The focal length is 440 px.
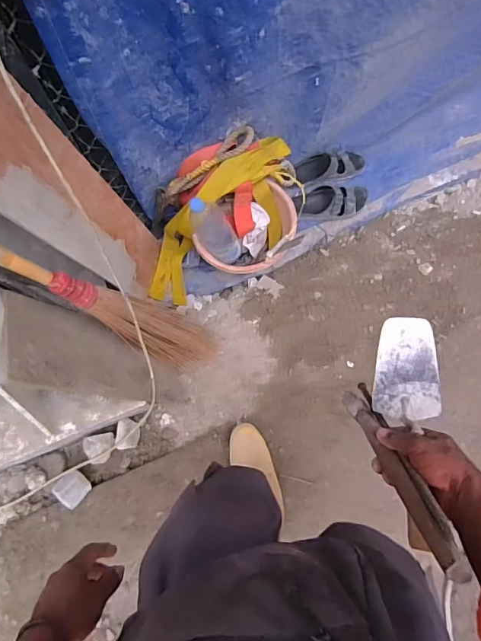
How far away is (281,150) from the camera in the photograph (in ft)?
3.767

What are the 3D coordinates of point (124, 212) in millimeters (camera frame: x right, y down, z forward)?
(-288, -269, 1039)

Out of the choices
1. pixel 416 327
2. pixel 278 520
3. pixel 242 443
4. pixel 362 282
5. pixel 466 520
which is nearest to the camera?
pixel 466 520

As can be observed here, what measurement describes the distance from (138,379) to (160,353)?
87 millimetres

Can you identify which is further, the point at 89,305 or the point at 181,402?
the point at 181,402

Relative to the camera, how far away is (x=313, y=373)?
1290 millimetres

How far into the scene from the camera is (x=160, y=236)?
1.348m

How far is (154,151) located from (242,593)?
0.961 metres

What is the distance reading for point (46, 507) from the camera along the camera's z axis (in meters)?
1.237

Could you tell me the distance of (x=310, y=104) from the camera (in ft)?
3.747

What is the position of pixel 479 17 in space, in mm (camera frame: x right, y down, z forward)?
(605, -777, 1086)

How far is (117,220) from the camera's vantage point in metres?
1.024

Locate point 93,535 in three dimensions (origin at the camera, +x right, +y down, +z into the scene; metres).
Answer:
(-0.403, 0.573, 1.213)

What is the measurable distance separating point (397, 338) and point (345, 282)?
0.759 m

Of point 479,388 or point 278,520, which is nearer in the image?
point 278,520

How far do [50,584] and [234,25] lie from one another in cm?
93.7

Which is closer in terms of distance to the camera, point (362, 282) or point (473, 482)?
point (473, 482)

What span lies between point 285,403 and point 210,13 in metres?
0.974

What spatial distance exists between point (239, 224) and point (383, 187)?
0.502m

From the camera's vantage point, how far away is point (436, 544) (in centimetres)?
45.4

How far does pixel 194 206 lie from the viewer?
98.6 cm

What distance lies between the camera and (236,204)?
3.802 feet

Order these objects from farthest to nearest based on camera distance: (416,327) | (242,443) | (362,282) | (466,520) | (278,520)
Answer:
(362,282) > (242,443) > (278,520) > (416,327) > (466,520)
